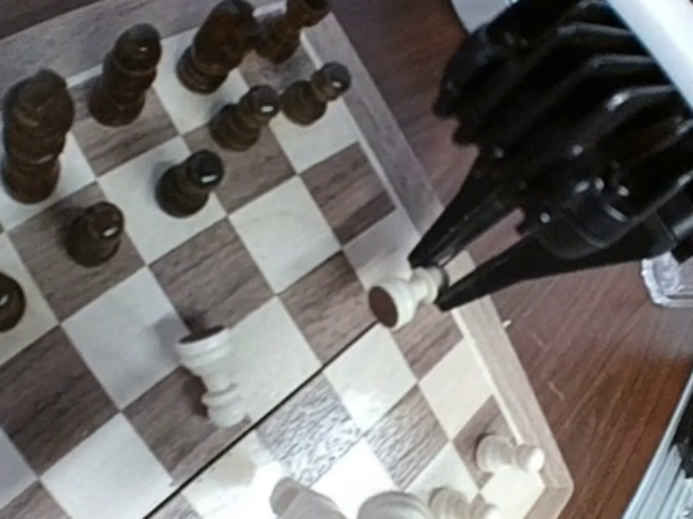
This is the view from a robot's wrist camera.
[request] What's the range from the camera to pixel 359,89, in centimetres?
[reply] 20.9 centimetres.
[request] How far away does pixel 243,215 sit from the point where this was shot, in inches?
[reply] 6.8 inches.
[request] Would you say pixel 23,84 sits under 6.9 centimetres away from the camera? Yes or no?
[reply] No.
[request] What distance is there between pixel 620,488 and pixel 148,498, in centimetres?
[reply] 30.9 centimetres.
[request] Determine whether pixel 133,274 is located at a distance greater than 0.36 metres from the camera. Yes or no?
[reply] No.
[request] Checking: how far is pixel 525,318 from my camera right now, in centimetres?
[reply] 28.0 centimetres.
